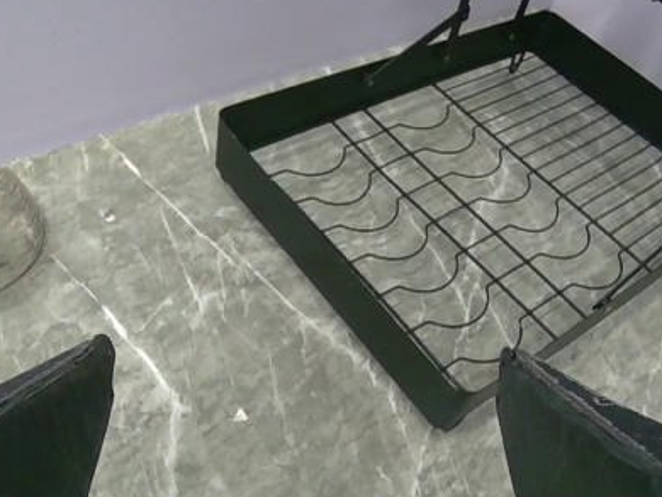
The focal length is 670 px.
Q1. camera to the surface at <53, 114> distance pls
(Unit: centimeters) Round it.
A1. 54

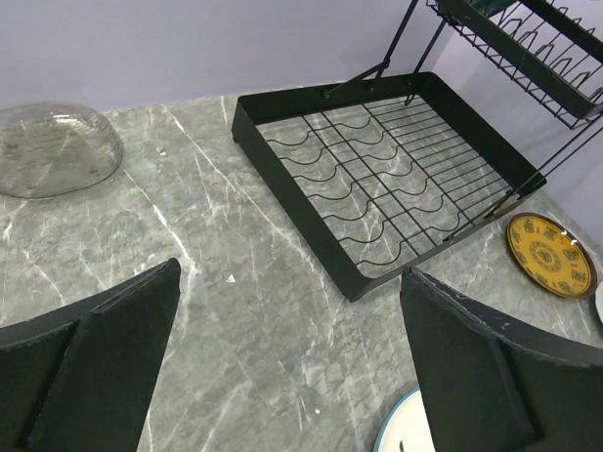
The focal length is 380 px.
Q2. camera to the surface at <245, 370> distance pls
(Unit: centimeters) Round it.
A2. 36

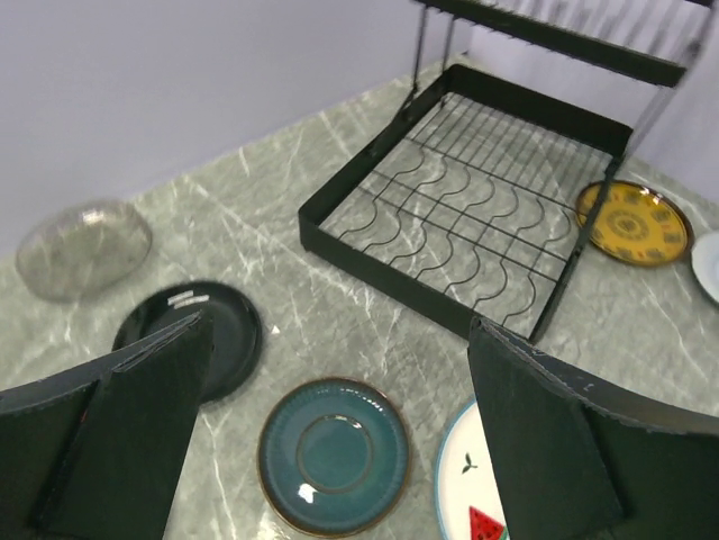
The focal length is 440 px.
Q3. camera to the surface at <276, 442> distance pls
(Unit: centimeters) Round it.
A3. 41

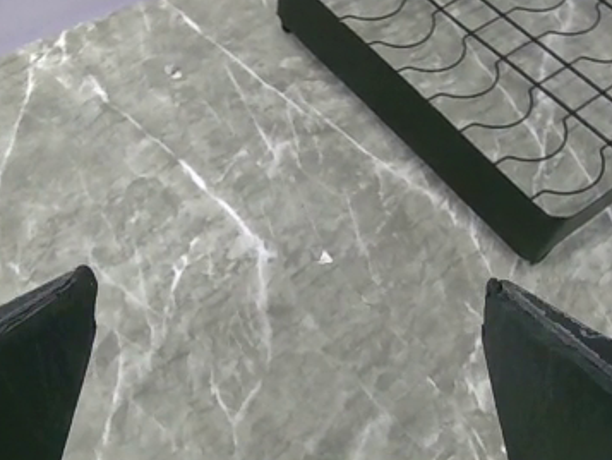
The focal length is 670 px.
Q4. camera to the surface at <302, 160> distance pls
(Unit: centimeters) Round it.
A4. 49

